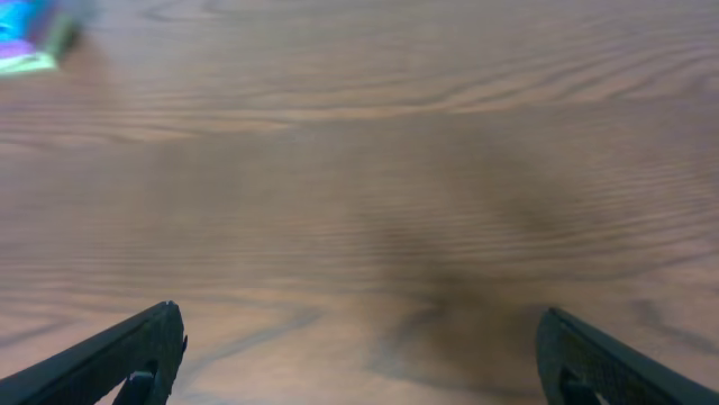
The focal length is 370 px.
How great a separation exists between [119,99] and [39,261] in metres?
0.197

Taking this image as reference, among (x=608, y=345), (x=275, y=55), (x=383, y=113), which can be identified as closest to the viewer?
(x=608, y=345)

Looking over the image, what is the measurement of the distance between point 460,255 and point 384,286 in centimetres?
5.9

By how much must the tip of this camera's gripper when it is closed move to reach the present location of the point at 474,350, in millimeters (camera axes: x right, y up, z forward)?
(75, -60, 136)

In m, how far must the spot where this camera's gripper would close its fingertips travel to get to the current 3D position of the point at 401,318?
0.161

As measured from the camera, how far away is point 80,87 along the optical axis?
0.434m

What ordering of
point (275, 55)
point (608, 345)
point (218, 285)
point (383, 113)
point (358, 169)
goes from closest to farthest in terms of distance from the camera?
point (608, 345)
point (218, 285)
point (358, 169)
point (383, 113)
point (275, 55)

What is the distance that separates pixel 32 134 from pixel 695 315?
2.008 ft

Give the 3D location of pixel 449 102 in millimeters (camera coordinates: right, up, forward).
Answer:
(89, 93, 346)

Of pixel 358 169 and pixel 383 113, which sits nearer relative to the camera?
pixel 358 169

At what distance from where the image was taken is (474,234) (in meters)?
0.272

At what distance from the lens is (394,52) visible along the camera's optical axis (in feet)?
1.296

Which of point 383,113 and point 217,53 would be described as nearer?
point 383,113

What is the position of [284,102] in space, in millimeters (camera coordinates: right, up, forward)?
(-73, 100, 374)

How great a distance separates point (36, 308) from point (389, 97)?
0.348m

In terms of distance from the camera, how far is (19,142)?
394 mm

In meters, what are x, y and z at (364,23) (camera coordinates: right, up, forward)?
(0.010, 0.210, 0.430)

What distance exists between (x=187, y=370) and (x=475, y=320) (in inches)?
7.77

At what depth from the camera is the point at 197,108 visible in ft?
1.268

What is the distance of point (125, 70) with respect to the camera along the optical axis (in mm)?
440

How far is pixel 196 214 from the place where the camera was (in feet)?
1.029

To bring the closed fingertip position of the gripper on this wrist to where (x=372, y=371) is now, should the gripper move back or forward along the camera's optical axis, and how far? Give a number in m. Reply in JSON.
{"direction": "forward", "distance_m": 0.136}

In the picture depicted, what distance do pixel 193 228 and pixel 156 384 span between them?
0.786 feet

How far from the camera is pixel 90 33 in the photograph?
498mm

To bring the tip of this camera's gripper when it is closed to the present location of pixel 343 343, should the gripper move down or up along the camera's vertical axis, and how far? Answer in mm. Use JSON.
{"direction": "down", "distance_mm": 60}

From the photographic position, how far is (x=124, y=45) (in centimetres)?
47.1

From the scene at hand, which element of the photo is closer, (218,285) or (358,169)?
(218,285)
